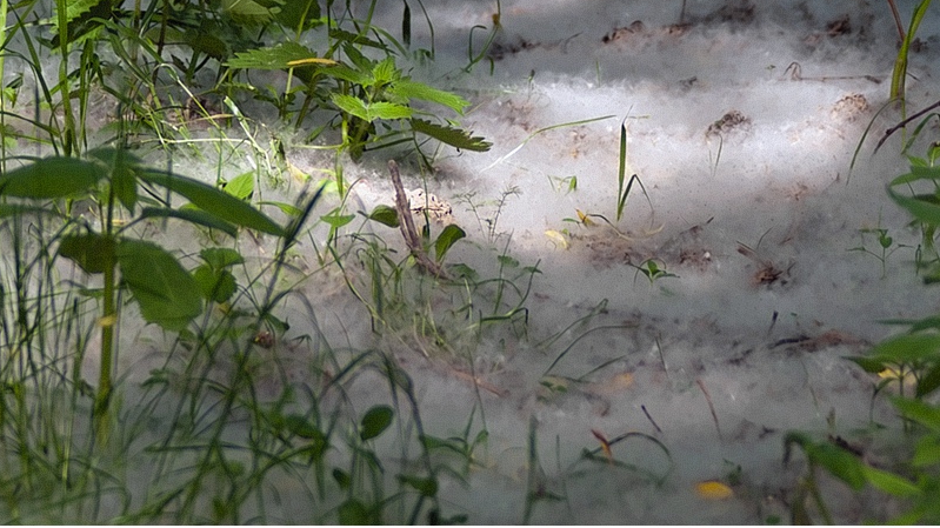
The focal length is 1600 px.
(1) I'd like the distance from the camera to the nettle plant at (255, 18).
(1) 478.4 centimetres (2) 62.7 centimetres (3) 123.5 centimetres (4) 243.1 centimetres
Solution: 3
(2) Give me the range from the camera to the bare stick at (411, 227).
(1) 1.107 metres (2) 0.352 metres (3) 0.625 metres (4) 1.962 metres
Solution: 1
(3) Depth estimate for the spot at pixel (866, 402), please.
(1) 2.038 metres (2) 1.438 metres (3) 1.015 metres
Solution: 3
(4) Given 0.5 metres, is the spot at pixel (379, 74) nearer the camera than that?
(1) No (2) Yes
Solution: 1
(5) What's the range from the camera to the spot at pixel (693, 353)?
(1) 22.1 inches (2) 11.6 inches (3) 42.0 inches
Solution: 3
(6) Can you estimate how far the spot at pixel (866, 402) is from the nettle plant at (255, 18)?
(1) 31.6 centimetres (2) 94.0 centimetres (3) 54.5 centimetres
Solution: 3
